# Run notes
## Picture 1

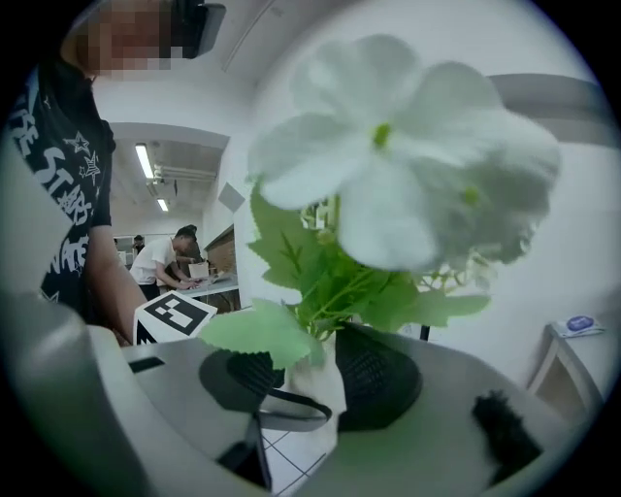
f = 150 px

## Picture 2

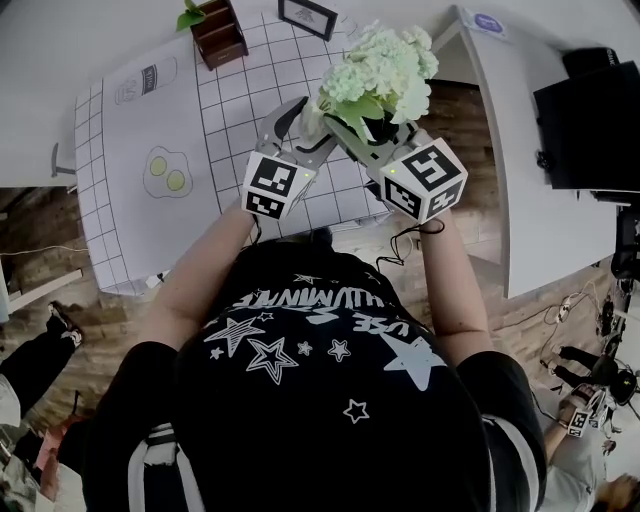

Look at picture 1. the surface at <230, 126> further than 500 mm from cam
yes
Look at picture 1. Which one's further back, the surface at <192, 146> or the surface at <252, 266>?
the surface at <192, 146>
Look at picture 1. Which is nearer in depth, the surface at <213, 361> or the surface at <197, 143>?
the surface at <213, 361>
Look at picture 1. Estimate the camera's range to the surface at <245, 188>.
about 1066 mm
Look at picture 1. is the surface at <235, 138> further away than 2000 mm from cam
no
